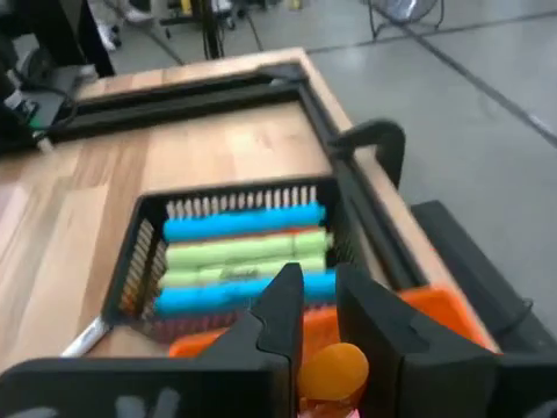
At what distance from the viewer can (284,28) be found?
119.52 inches

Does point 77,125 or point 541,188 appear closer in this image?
point 77,125

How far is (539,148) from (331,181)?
5.963 feet

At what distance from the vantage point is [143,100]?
493 millimetres

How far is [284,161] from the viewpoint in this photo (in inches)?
15.30

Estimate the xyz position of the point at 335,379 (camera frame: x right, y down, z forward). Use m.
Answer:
(0.011, 0.031, 0.069)

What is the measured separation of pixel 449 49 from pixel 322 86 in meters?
2.459

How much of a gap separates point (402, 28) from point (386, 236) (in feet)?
9.912

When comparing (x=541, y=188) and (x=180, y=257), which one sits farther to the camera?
(x=541, y=188)

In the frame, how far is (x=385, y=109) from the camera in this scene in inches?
79.43

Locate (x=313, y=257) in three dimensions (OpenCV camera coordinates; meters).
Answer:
(0.025, 0.034, 0.269)

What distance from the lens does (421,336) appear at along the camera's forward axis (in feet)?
0.210

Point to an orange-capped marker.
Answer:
(332, 370)

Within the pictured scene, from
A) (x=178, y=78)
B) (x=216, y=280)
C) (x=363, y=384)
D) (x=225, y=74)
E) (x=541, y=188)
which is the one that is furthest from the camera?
(x=541, y=188)

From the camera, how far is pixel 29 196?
0.385 meters

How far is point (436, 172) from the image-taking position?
162.2 cm

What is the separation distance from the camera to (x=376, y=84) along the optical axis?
7.321 feet

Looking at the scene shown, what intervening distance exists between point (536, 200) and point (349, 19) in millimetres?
2260
